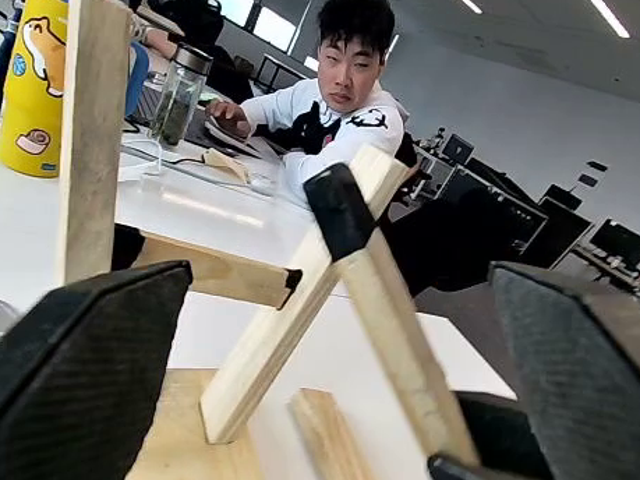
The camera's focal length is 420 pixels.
Prompt: What is the distance between the camera and the surface at x=596, y=426?
Response: 2.4 inches.

Prompt: how far away is the surface at x=50, y=158 from the camera in this shot
Response: 20.3 inches.

Prompt: Does the surface at x=393, y=173 fall at a range of less than 5 inches from the camera?
Response: Nope.

Prompt: How far does the surface at x=356, y=169 sit from the surface at x=353, y=219?
Response: 2.9 inches.

Prompt: farther from camera: the surface at x=87, y=466 or the surface at x=356, y=169?
Response: The surface at x=356, y=169.

Prompt: I wonder if the surface at x=353, y=219 is further away from the camera than the surface at x=254, y=479.
Response: Nope.

